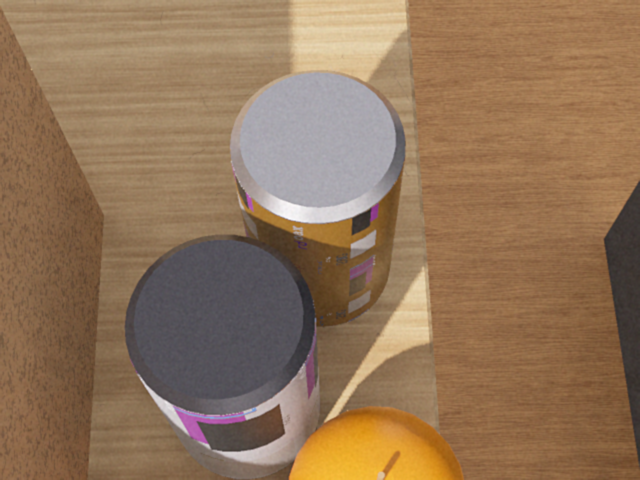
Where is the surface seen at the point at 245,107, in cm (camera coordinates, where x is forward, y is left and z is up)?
(36.9, 2.8, 5.0)

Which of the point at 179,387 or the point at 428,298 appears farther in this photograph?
the point at 428,298

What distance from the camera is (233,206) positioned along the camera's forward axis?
0.48m

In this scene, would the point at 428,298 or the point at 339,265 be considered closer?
the point at 339,265

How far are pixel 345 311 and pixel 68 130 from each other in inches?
7.10

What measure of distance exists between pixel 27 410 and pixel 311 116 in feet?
0.49

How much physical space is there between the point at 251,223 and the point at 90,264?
107 mm

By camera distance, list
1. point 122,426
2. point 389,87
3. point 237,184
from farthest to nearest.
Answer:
1. point 389,87
2. point 122,426
3. point 237,184

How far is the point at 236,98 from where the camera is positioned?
51.2 centimetres

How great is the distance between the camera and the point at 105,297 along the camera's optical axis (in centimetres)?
46.6

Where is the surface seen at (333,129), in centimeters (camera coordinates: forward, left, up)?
(36.2, -0.5, 4.1)

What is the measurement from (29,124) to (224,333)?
11.2 cm

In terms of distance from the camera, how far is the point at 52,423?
14.88 inches

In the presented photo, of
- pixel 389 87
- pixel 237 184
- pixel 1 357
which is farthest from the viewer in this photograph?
pixel 389 87

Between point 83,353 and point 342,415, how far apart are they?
0.403 ft

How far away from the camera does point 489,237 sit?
1.29m

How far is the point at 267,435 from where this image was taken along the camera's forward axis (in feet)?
1.19

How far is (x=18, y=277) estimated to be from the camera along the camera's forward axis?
342 millimetres

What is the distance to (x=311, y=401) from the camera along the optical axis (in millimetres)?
383

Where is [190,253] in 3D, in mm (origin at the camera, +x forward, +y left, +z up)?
(341, 46, -5)

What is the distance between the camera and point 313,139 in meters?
0.36

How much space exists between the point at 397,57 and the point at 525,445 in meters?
0.77
